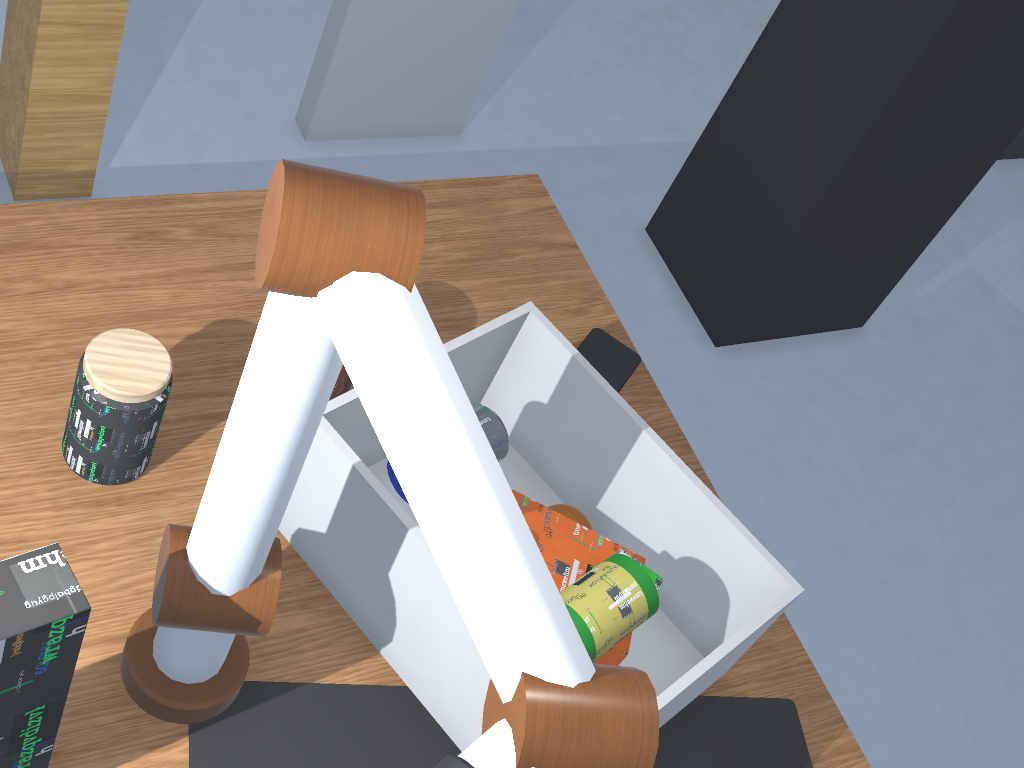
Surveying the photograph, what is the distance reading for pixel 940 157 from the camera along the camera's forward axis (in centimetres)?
287.2

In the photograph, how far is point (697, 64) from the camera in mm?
3799

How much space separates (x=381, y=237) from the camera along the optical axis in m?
0.90

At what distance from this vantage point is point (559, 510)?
149.4cm

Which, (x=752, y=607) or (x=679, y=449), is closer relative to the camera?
(x=752, y=607)

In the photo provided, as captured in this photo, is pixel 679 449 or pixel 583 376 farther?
pixel 679 449

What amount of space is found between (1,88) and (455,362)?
1.59m

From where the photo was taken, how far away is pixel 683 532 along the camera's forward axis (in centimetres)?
147.3

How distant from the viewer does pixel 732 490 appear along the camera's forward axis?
2900 millimetres

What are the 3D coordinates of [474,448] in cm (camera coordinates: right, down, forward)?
(-2.3, 4.0, 91.8)

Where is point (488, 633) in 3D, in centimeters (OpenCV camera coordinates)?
(-1.5, 15.6, 91.9)

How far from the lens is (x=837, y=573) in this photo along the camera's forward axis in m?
2.86

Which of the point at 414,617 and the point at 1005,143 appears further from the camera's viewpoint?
the point at 1005,143

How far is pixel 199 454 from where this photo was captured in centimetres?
146.7

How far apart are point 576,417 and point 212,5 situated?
6.847ft

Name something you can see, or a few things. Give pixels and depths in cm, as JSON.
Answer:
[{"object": "jar", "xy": [117, 406], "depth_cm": 131.2}]

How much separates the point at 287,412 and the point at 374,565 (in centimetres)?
36.7

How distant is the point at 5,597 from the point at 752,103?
2.24 metres
